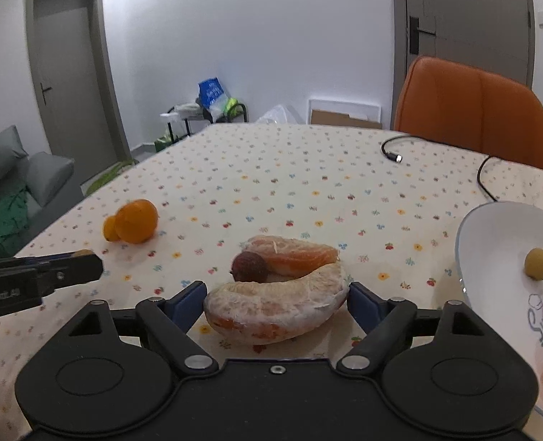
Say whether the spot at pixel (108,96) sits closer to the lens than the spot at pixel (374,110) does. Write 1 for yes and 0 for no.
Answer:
0
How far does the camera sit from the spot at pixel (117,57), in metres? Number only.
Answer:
1.91
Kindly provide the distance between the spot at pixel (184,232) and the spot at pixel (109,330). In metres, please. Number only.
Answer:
0.18
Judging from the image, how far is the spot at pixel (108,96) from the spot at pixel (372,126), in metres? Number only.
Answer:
2.33
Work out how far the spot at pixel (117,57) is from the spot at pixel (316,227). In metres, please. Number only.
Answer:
2.77
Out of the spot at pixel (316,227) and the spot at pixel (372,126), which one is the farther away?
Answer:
spot at pixel (372,126)
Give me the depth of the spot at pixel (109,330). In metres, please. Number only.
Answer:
0.06
